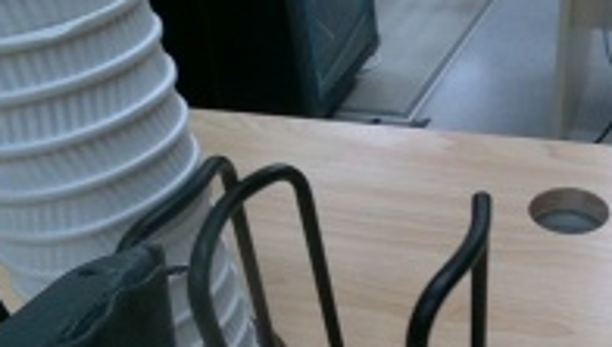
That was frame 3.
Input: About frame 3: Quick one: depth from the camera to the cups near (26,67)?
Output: 20.4 centimeters
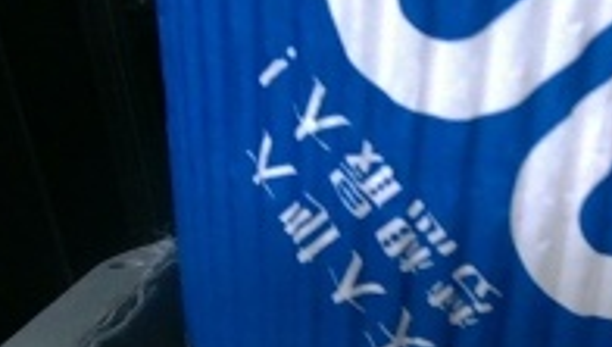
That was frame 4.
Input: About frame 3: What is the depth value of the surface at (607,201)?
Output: 40.3 centimeters
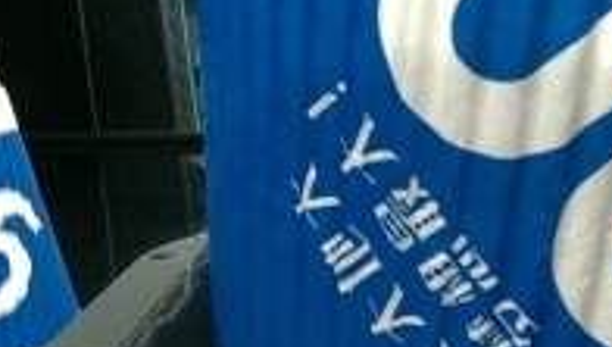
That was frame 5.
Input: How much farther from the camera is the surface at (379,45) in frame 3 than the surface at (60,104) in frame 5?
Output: 92.1 centimeters
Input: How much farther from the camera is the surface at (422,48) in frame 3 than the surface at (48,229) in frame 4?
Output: 97.5 centimeters
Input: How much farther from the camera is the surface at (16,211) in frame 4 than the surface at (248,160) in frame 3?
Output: 77.0 centimeters
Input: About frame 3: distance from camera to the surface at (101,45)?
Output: 21.2 centimeters
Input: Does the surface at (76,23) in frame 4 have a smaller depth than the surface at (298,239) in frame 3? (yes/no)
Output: No
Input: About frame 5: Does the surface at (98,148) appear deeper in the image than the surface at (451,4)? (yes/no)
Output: Yes
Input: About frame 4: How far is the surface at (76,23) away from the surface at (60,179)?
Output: 28.7 centimeters
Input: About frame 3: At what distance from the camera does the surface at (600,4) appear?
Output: 141.1 centimeters
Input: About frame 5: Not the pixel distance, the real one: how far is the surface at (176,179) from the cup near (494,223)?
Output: 149.9 centimeters
